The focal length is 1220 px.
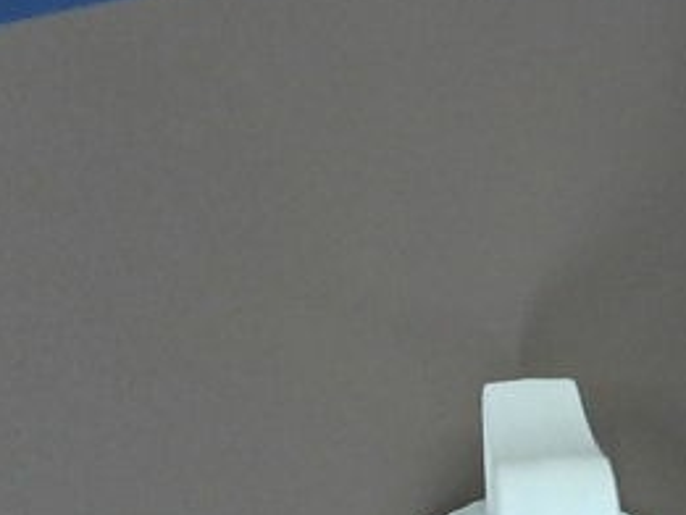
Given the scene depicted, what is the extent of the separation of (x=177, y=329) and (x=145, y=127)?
42 mm

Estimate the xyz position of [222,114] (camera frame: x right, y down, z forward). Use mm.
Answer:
(-24, -29, 254)

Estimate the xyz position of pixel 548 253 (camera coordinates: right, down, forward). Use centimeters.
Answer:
(4.3, -0.1, 25.3)

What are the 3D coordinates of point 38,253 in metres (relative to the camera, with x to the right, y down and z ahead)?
(-0.062, -0.001, 0.261)

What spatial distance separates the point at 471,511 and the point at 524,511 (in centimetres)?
7.2

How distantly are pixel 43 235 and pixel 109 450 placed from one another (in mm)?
47

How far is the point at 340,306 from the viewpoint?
0.846 feet

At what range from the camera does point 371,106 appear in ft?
0.825

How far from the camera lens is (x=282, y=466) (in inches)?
10.38

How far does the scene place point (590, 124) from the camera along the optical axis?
0.248 meters

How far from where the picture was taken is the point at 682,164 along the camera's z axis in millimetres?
248

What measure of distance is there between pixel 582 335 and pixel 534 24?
65 mm

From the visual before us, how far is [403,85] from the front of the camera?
0.250 m

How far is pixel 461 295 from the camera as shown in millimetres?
256

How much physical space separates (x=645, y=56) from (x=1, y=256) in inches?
5.44

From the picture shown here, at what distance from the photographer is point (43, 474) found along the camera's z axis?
268mm

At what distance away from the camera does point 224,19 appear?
251 mm

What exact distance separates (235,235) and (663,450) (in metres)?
0.102
